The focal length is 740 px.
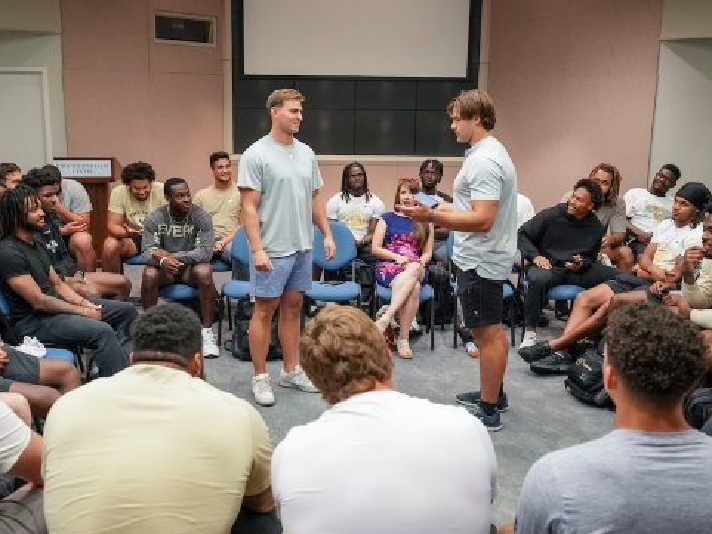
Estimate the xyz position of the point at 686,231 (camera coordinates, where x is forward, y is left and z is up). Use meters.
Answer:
(4.97, -2.19, 0.24)

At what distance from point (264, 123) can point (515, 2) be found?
9.88 feet

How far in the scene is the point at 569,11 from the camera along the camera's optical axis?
24.7ft

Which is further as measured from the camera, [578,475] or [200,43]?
[200,43]

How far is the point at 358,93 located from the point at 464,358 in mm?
4176

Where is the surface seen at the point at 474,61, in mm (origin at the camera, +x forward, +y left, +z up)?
(8233, -1318, 2294)

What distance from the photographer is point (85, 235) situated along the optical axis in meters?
5.48

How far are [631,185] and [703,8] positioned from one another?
5.58 feet

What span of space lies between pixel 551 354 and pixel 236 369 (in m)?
1.98

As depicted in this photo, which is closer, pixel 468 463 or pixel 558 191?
pixel 468 463

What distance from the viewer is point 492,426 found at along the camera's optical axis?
3691 mm

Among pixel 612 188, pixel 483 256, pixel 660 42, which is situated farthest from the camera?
pixel 660 42

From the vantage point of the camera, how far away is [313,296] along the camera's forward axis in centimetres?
480

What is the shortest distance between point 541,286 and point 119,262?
9.97 feet

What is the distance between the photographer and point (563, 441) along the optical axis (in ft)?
11.9

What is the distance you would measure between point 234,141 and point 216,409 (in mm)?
6870

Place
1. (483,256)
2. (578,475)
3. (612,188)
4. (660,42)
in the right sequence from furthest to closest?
1. (660,42)
2. (612,188)
3. (483,256)
4. (578,475)

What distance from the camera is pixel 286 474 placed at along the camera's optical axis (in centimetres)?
157

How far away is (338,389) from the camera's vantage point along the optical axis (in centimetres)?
174

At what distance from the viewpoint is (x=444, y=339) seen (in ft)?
17.5

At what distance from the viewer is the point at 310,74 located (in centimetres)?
809

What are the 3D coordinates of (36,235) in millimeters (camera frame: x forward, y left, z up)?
(4031, 1777, 173)

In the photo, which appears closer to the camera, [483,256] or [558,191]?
[483,256]
